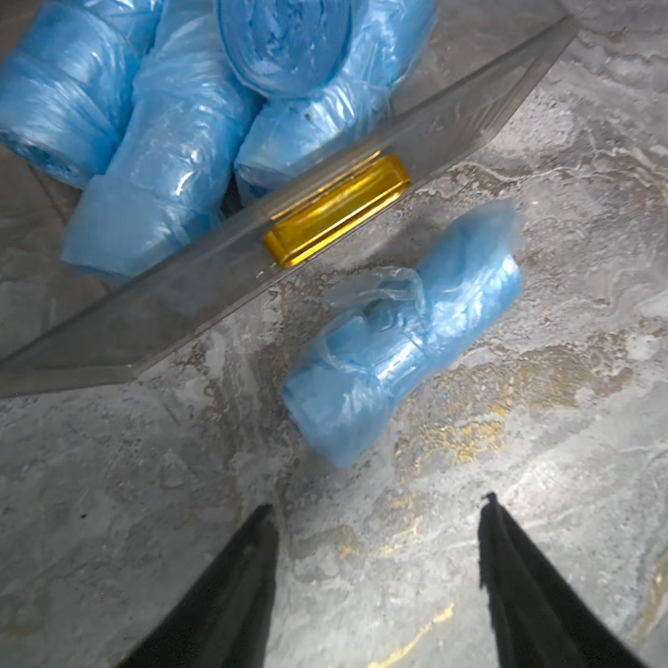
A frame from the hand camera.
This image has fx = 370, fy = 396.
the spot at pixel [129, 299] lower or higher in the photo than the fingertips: higher
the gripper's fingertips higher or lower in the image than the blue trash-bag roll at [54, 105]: lower
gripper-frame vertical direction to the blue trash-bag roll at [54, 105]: up
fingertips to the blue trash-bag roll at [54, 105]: 0.15 metres
